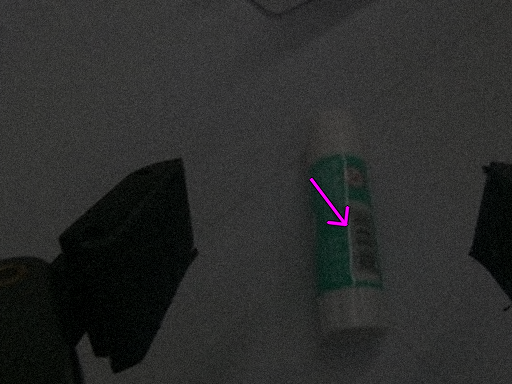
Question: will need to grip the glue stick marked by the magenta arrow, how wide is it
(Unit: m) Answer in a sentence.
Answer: My estimate is 0.023 m.

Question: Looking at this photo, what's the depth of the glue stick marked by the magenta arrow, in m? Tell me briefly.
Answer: Estimated at 0.152 m.

